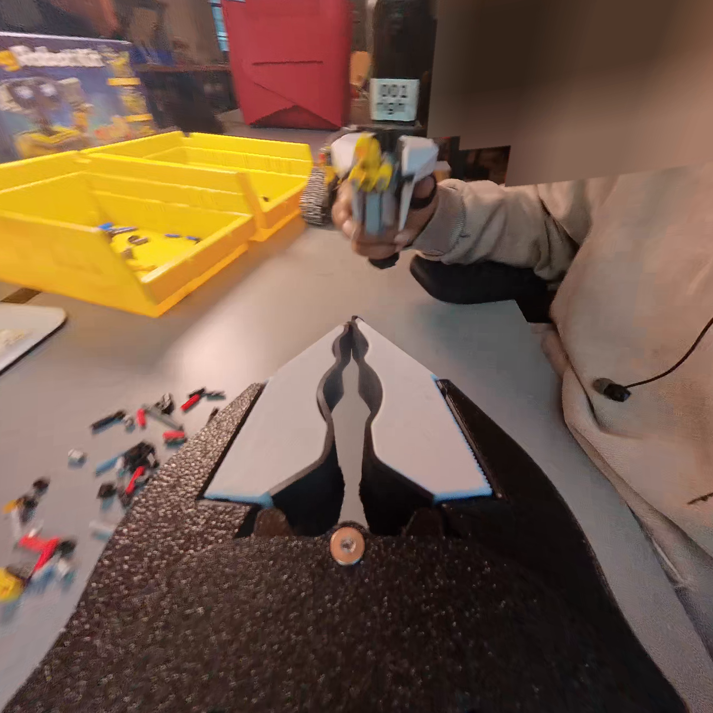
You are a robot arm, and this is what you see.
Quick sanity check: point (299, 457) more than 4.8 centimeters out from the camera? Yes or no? Yes.
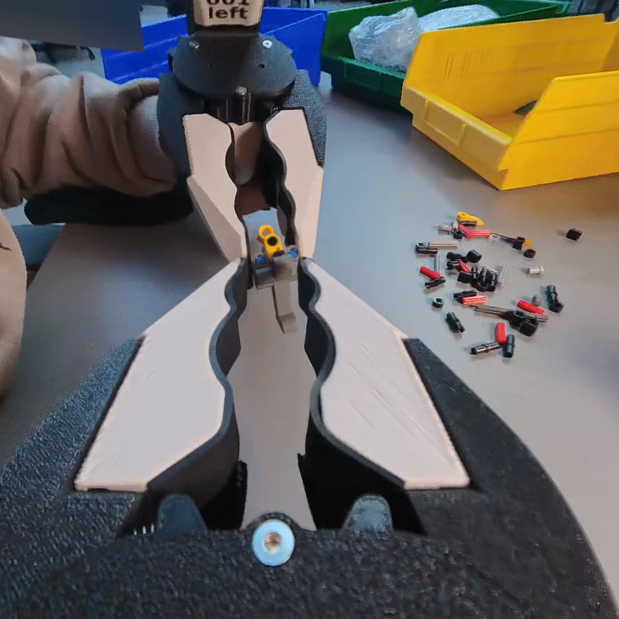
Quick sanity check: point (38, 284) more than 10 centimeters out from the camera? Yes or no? Yes.
